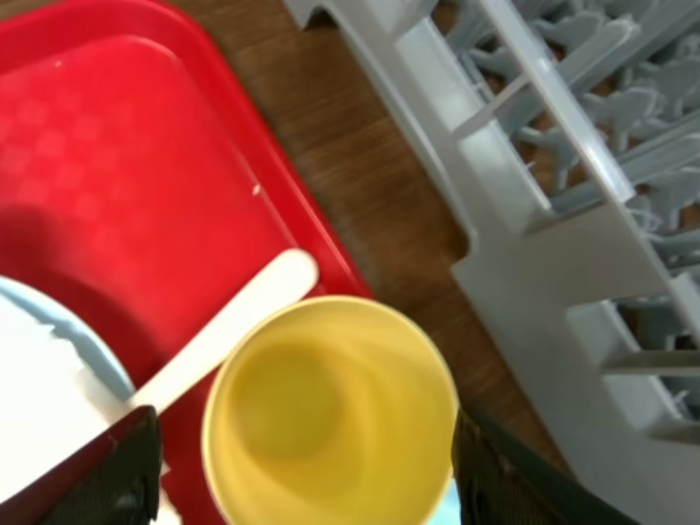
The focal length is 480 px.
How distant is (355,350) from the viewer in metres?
0.178

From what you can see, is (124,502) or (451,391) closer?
(124,502)

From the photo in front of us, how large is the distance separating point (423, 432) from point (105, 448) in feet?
0.353

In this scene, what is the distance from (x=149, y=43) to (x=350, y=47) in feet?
0.353

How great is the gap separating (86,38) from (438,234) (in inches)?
7.95

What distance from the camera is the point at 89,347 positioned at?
173mm

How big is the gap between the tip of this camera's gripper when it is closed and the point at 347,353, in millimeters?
87

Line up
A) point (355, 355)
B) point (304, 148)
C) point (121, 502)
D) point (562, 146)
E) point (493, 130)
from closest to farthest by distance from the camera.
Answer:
point (121, 502)
point (355, 355)
point (493, 130)
point (304, 148)
point (562, 146)

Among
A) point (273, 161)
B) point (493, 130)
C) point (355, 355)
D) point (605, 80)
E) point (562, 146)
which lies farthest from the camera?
point (605, 80)

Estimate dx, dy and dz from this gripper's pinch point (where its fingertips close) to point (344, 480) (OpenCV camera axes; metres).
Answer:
(0.007, 0.046, 0.078)

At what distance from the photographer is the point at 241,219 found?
0.225m

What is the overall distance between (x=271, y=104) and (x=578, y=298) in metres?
0.171

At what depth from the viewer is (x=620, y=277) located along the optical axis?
175mm

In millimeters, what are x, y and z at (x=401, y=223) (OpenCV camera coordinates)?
(26, -20, 252)

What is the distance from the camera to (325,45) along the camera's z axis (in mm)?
262

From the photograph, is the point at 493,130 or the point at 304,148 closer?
the point at 493,130

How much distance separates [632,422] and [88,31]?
0.303 m

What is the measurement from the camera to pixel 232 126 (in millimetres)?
228

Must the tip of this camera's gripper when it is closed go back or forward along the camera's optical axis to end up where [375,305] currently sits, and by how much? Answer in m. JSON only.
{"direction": "forward", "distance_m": 0.054}

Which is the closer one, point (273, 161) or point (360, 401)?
point (360, 401)

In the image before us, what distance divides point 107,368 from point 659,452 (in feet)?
0.730

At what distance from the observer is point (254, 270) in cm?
22.2

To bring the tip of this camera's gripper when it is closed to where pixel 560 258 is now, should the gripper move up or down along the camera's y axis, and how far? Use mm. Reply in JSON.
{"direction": "up", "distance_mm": 35}

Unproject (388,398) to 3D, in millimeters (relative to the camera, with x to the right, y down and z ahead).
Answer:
(14, 49, 172)

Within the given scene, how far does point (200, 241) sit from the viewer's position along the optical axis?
217 millimetres

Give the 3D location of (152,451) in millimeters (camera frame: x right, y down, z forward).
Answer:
(-38, 36, 88)

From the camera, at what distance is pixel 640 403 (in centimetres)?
20.1
